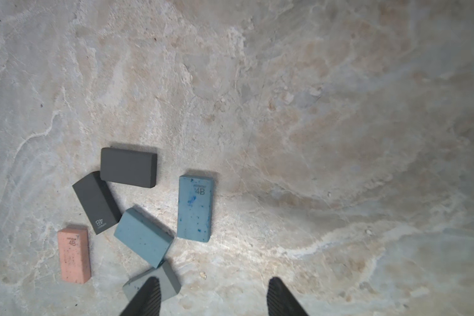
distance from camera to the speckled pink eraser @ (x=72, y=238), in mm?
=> The speckled pink eraser @ (x=72, y=238) lies at roughly 184 mm from the camera.
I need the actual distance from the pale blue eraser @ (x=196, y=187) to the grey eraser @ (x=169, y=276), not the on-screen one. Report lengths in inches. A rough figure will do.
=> The actual distance between the pale blue eraser @ (x=196, y=187) and the grey eraser @ (x=169, y=276) is close to 3 in.
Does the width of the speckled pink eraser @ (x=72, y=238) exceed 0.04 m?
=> No.
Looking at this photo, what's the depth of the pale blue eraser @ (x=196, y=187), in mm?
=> The camera sees the pale blue eraser @ (x=196, y=187) at a depth of 153 mm.
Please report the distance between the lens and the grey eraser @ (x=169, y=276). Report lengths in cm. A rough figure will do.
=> The estimated depth of the grey eraser @ (x=169, y=276) from the camera is 17 cm.
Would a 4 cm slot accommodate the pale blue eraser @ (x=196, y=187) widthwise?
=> Yes.
